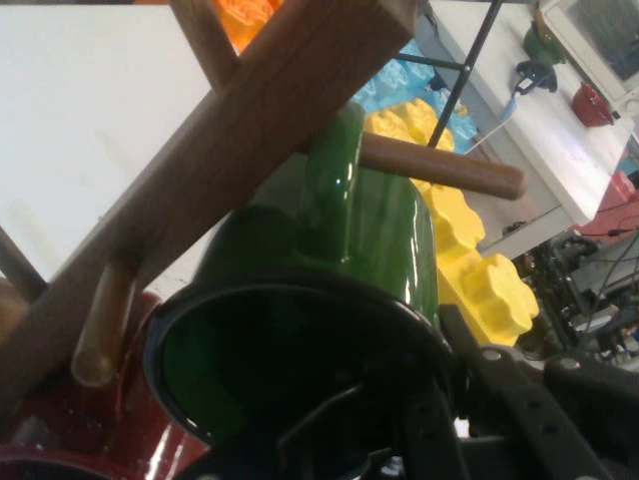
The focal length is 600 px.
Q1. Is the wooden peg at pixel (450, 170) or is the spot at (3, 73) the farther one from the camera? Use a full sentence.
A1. Of the two, the wooden peg at pixel (450, 170) and the spot at (3, 73), the farther is the spot at (3, 73).

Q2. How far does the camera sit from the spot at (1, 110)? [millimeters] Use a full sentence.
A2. The spot at (1, 110) sits 409 millimeters from the camera.

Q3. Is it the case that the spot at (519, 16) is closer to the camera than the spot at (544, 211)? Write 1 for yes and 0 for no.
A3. 0

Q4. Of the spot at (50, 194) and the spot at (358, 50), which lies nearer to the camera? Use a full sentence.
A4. Comparing the spot at (50, 194) and the spot at (358, 50), the smaller distance from the camera belongs to the spot at (358, 50).

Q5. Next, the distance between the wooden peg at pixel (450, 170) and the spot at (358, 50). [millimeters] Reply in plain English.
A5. Straight-line distance, the wooden peg at pixel (450, 170) to the spot at (358, 50): 44 millimeters.

